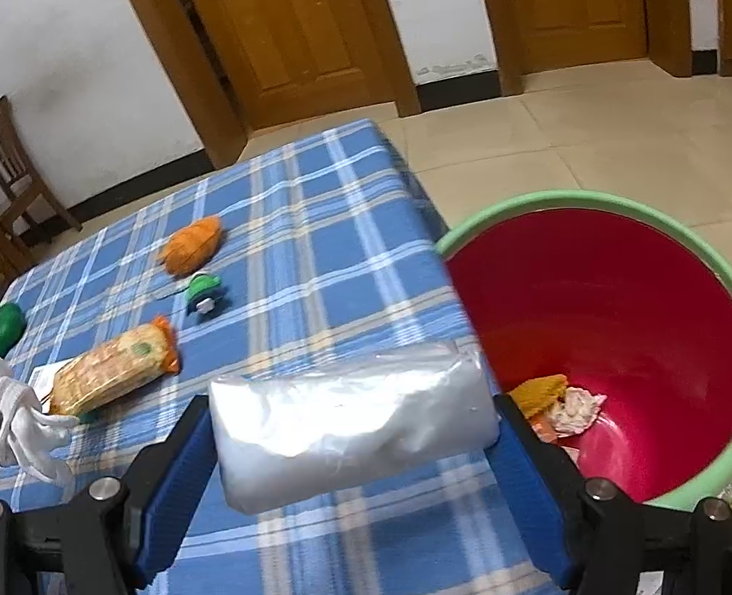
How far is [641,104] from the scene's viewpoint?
1.340 meters

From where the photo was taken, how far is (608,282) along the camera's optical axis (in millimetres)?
323

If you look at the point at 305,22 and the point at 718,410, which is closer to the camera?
the point at 718,410

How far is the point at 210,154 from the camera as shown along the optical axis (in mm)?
1886

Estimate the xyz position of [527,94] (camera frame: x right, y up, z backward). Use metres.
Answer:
(0.681, 0.840, -1.600)

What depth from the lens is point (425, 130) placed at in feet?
5.228

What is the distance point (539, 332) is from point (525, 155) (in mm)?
1089

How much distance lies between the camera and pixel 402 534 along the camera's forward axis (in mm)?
157

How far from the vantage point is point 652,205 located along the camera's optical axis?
98.6cm

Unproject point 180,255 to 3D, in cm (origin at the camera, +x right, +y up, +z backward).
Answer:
(-14.7, 3.3, -32.7)

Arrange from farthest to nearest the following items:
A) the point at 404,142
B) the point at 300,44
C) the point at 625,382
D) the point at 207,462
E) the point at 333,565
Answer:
1. the point at 300,44
2. the point at 404,142
3. the point at 625,382
4. the point at 333,565
5. the point at 207,462

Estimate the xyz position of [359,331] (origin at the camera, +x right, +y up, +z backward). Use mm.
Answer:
(-3, -19, -240)

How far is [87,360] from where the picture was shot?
0.806 ft

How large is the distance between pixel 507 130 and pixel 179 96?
4.521 feet

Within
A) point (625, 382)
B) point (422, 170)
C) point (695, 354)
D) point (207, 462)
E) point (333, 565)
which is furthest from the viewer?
point (422, 170)

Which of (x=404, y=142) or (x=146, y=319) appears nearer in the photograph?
(x=146, y=319)

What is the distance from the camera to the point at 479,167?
1.320 m

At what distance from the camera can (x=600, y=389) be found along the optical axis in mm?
407

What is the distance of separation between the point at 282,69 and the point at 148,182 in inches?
34.63

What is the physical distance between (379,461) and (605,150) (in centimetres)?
144.2

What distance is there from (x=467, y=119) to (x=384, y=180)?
4.627 ft

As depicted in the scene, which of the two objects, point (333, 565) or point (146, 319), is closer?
point (333, 565)

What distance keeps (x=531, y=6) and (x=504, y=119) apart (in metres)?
0.638
